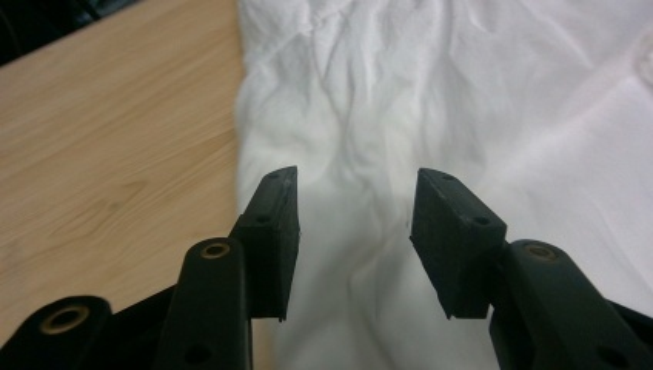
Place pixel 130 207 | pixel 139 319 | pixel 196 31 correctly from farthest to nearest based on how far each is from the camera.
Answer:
pixel 196 31 → pixel 130 207 → pixel 139 319

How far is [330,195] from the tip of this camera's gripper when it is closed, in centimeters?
6.1

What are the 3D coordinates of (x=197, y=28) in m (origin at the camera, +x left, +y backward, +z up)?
(0.105, -0.270, 0.127)

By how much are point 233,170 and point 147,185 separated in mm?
55

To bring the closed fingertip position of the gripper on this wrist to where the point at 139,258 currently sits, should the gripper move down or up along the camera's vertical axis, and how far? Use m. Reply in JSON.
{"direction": "down", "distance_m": 0.032}

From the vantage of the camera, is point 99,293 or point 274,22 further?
point 274,22

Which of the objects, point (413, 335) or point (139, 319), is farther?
point (413, 335)

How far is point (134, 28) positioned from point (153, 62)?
0.058 meters

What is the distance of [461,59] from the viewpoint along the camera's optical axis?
205 mm

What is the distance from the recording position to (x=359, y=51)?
224 millimetres

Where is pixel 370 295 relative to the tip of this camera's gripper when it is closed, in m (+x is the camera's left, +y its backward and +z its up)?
(-0.010, -0.034, -0.041)

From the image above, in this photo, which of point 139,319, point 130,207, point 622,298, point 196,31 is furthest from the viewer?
point 196,31

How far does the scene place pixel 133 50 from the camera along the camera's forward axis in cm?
27.3

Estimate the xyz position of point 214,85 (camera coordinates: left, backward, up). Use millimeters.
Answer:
(78, -233, 70)

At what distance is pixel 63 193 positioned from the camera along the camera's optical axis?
211mm

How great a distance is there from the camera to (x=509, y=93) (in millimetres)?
186

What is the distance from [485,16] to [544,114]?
0.283 feet

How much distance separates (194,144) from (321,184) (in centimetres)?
8.9

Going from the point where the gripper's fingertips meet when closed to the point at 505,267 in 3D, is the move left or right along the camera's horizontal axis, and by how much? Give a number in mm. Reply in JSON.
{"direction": "right", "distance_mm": 28}

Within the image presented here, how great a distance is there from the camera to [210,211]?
0.603 feet

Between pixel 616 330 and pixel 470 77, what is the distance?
17.4 cm

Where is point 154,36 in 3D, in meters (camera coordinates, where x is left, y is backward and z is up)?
(0.143, -0.277, 0.124)

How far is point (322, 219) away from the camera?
6.63 inches

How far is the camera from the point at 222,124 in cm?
21.4

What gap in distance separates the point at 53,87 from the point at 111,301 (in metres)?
0.205

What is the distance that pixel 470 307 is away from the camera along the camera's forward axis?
0.078 m
